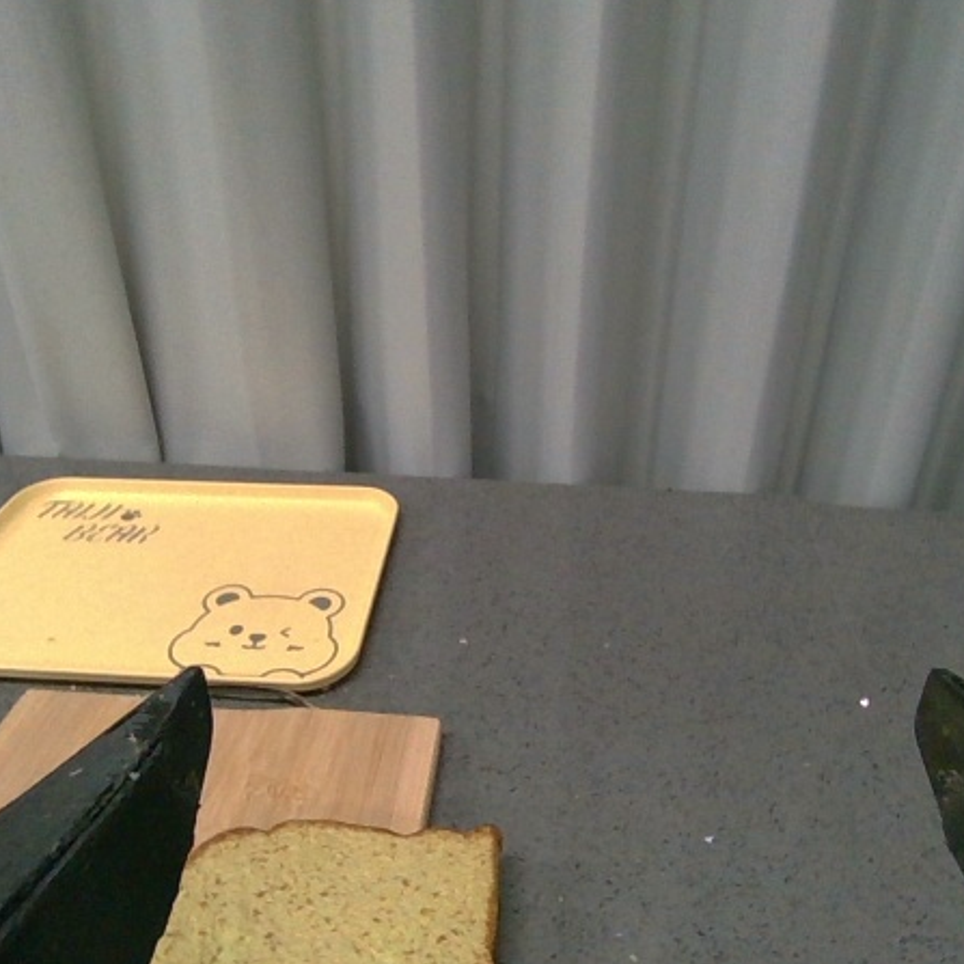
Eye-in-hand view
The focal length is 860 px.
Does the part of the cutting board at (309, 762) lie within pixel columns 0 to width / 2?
Yes.
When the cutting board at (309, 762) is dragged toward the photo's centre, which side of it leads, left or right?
Right.
